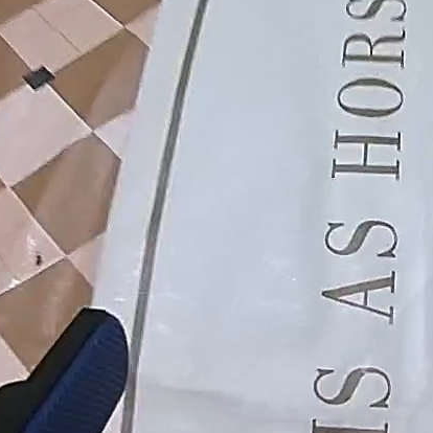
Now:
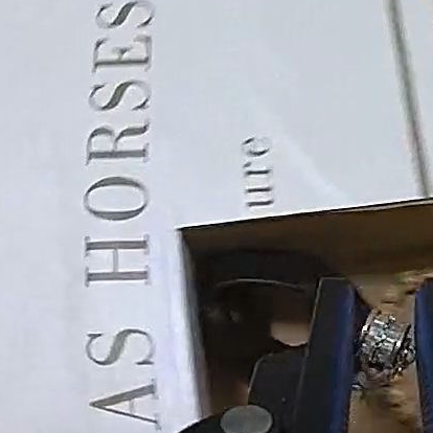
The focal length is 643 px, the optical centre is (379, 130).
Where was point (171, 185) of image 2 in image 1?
[426, 89]
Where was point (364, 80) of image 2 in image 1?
out of view
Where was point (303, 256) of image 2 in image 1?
out of view
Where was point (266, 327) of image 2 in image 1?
out of view
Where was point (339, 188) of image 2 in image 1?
out of view
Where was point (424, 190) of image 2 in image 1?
out of view
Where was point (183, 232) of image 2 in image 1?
out of view
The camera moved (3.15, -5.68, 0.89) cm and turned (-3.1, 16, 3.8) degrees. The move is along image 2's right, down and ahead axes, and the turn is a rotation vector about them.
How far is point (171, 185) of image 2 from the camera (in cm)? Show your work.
In image 1: (426, 89)
Lens distortion: too large to triangulate
Depth ≈ 27.3 cm
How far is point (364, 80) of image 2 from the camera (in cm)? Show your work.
In image 1: out of view, so can't triangulate
Depth ≈ 31.5 cm
